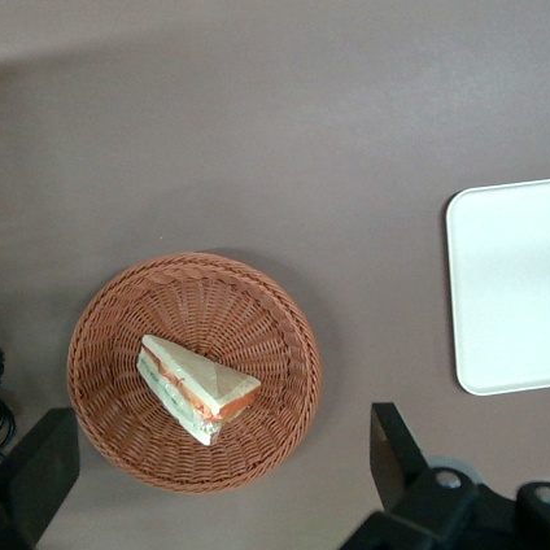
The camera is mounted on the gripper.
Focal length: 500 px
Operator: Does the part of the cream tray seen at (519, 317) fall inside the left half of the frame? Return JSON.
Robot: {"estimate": "no"}
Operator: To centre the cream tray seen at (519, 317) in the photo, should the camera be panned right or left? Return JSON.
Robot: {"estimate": "right"}
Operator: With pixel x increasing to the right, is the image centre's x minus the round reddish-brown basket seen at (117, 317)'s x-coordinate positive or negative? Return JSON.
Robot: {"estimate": "positive"}
